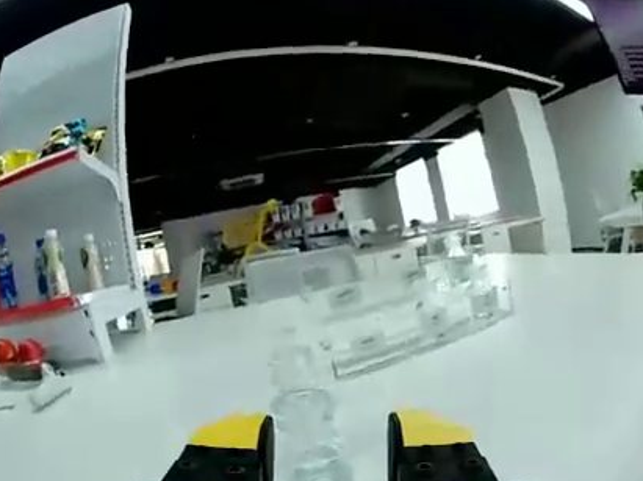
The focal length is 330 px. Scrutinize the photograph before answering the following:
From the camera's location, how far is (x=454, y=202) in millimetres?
5459

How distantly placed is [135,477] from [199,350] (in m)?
0.448

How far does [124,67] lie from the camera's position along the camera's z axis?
0.989 meters

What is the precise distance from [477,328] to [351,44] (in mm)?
2898

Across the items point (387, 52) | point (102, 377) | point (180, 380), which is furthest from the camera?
point (387, 52)

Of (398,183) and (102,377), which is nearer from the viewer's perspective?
(102,377)

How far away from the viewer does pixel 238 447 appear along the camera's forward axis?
83 mm

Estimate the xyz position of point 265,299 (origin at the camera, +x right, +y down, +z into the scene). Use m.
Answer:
(-0.218, 0.226, 1.257)

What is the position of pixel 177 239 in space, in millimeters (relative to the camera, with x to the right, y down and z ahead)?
(-2771, -33, 5965)

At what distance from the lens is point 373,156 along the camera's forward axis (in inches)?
226.09

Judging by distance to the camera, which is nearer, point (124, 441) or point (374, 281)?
point (124, 441)

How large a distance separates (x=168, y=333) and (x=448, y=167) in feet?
18.358

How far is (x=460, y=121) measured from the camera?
4.989m

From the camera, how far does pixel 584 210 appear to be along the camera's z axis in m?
4.025

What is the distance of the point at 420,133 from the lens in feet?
17.670

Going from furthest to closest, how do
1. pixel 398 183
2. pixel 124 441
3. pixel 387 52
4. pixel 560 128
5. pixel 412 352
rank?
pixel 398 183, pixel 560 128, pixel 387 52, pixel 412 352, pixel 124 441

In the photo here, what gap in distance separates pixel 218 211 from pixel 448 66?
478.5cm

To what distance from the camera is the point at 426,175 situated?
5728 millimetres

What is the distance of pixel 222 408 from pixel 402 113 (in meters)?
4.945

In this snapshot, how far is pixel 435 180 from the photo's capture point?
5.688 metres

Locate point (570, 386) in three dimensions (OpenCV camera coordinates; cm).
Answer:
(24.2, 14.0, 23.1)

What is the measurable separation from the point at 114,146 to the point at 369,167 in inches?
212.42

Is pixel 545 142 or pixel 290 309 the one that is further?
pixel 545 142
